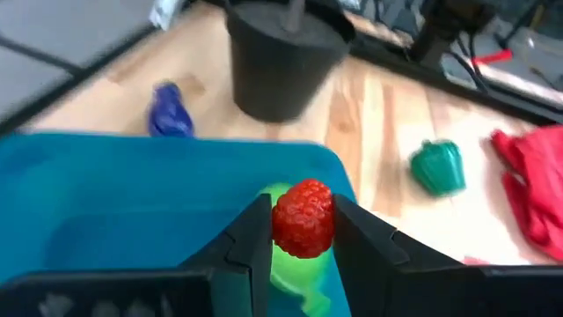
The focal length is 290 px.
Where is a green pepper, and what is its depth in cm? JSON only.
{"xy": [437, 165], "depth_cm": 26.6}
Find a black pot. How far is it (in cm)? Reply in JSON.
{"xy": [281, 56], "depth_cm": 22.1}
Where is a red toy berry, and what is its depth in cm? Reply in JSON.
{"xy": [303, 204], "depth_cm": 9.6}
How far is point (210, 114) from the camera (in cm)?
28.3
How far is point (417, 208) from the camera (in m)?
0.268
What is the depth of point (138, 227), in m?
0.190
